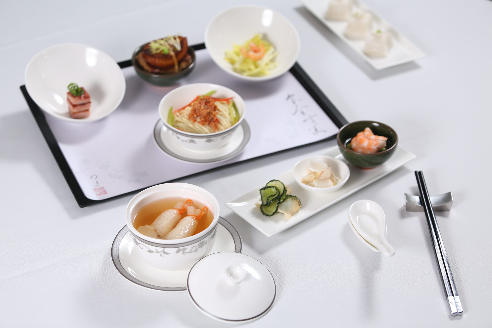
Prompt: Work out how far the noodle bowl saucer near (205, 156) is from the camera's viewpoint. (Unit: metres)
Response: 0.820 m

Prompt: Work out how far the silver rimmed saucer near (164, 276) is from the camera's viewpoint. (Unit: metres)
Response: 0.679 m

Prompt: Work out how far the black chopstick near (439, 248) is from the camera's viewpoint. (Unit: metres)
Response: 0.726 m

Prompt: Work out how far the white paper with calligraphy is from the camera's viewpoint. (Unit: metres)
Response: 0.895 m

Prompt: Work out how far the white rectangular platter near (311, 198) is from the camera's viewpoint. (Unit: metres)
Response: 0.773 m

